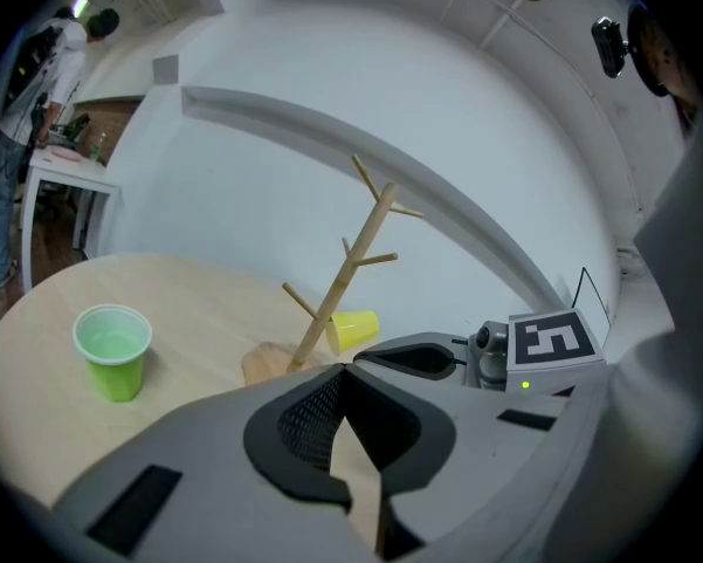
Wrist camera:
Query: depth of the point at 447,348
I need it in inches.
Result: Estimated at 6.2 inches.
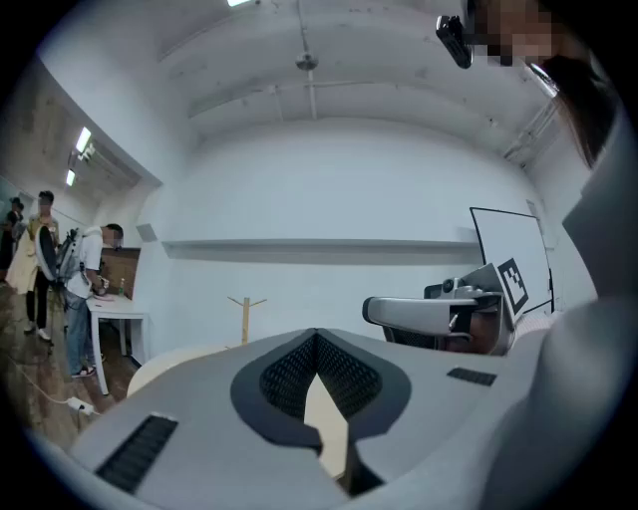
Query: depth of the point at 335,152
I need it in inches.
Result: Estimated at 48.8 inches.
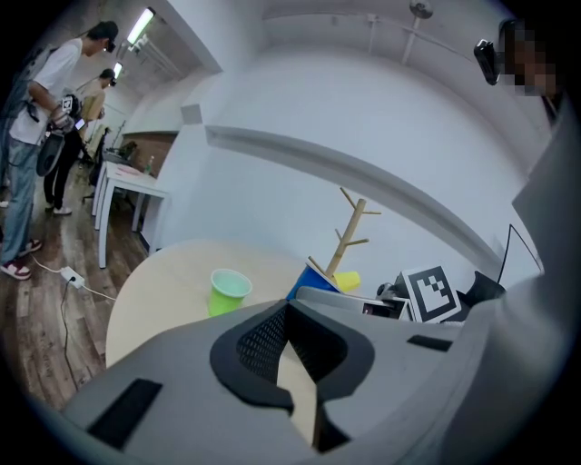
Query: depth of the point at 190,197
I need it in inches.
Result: Estimated at 49.4 inches.
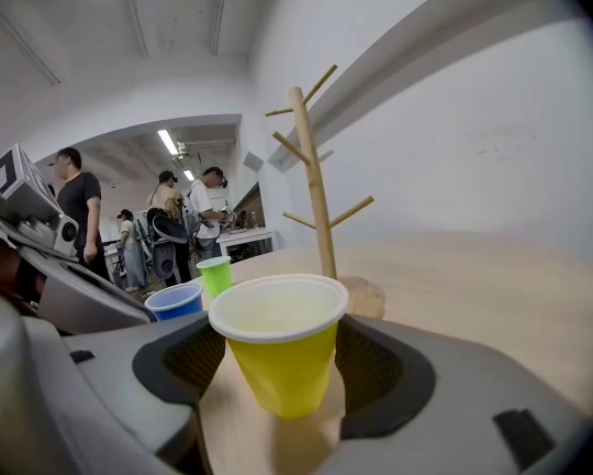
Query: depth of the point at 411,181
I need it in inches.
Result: Estimated at 24.3 inches.
